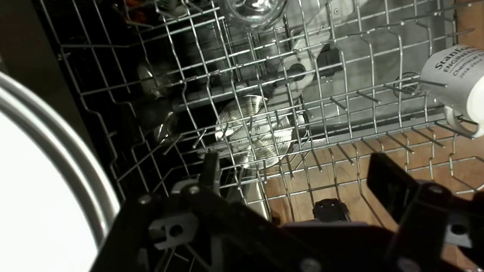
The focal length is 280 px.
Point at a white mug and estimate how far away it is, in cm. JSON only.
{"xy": [452, 69], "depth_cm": 36.9}
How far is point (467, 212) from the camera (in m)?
0.111
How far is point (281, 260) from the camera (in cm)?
7.0
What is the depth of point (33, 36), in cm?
17.0
